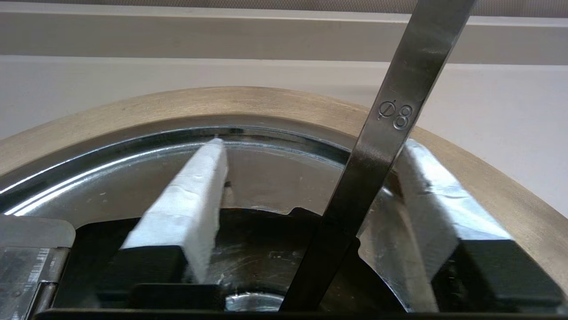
Question: depth of the spot at (35, 154)
Answer: about 12.2 cm

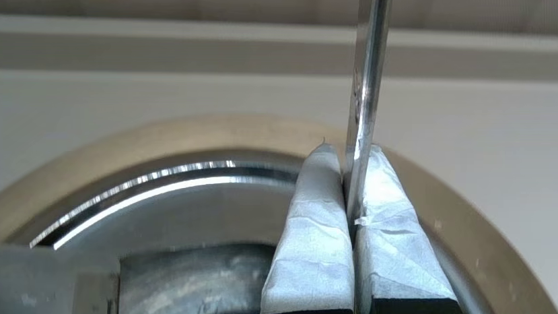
Question: depth of the spot at (289, 11)
Answer: about 28.1 cm

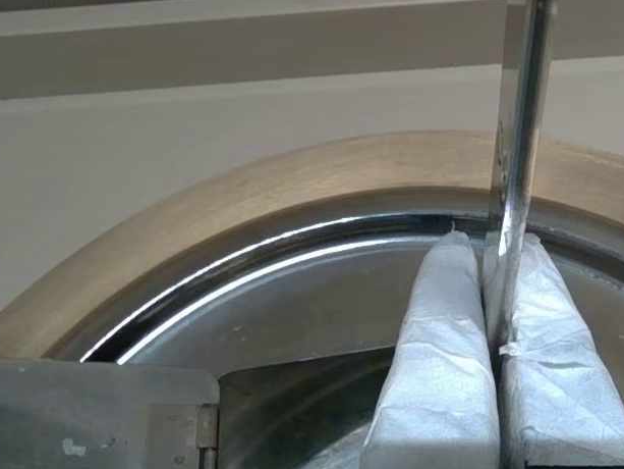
Question: depth of the spot at (9, 115)
Answer: about 29.0 cm

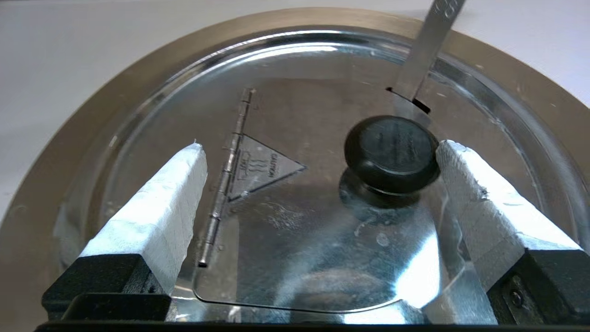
Question: depth of the black knob at (392, 154)
Answer: about 13.2 cm

